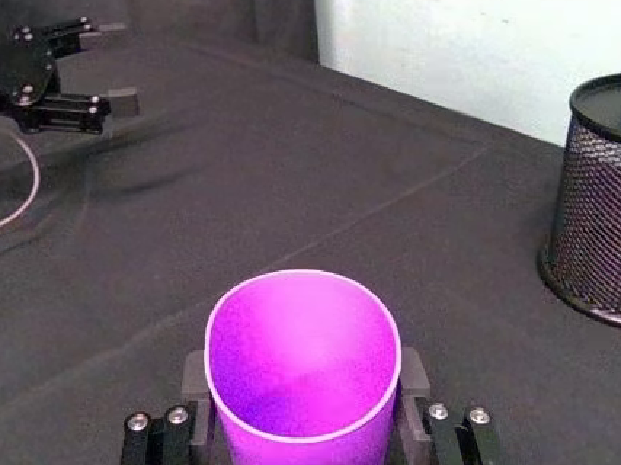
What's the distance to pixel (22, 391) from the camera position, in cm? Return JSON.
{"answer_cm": 27.8}

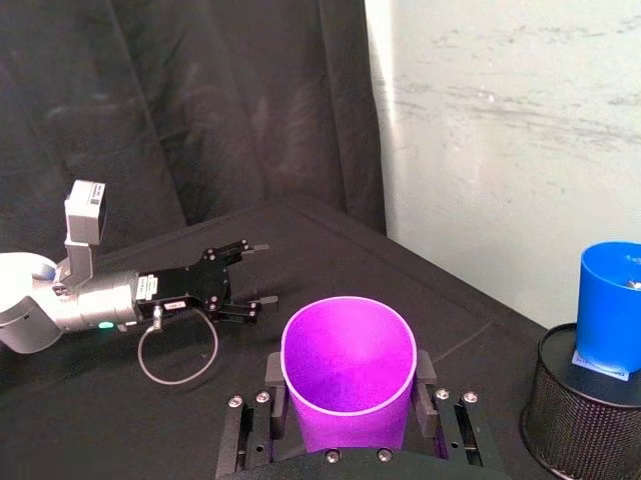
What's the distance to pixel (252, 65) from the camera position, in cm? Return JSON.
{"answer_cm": 79.8}

